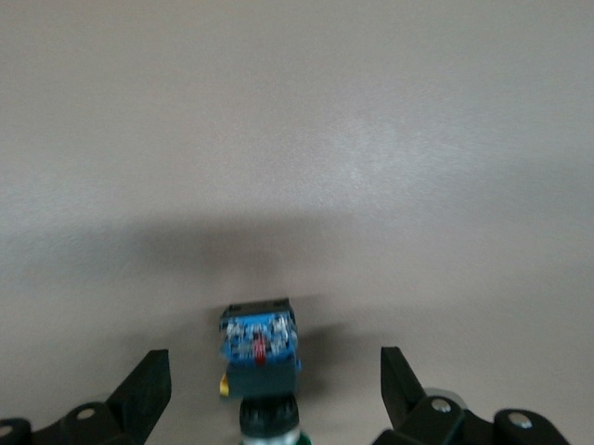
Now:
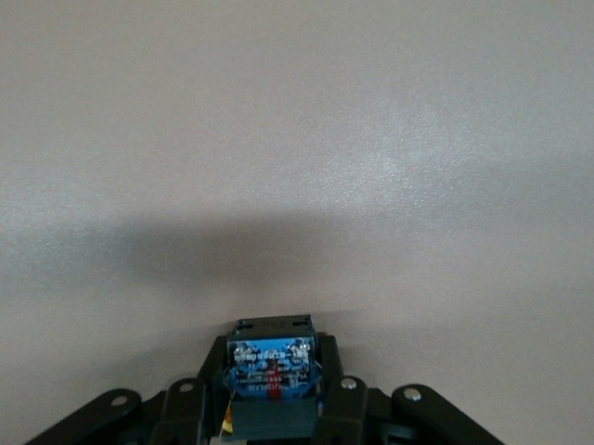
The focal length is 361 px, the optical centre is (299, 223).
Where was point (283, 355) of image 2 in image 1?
[266, 329]
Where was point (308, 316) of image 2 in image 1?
[287, 299]
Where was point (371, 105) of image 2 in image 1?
[342, 124]
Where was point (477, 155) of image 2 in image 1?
[430, 166]
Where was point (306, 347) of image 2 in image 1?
[284, 321]
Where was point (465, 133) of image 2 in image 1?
[420, 148]
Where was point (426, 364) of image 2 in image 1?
[386, 340]
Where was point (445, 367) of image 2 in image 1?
[401, 343]
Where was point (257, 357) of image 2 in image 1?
[245, 331]
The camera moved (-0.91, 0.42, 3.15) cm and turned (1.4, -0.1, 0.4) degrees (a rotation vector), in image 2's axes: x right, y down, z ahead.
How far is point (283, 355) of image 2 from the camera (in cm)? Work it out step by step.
In image 1: (266, 329)
Lens distortion: small
Corrected for the turn = (266, 329) rotated by (-1.4, 0.1, -0.4) degrees = (267, 339)
Disparity in x = 267 - 283 = -16 px
Pixels from centre = 267 - 299 = -32 px
Depth = (focal length × move right - pixels from centre × move ahead) / disparity = (361 × (-0.91) - (-32) × 3.15) / (-16) = (-328.51 - (-100.8)) / (-16) = -227.71 / (-16) = 14.2 cm
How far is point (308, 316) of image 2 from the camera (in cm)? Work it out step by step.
In image 1: (287, 299)
Lens distortion: small
Corrected for the turn = (287, 299) rotated by (-1.4, 0.1, -0.4) degrees = (288, 308)
Disparity in x = 288 - 308 = -20 px
Pixels from centre = 288 - 299 = -11 px
Depth = (focal length × move right - pixels from centre × move ahead) / disparity = (361 × (-0.91) - (-11) × 3.15) / (-20) = (-328.51 - (-34.65)) / (-20) = -293.86 / (-20) = 14.7 cm
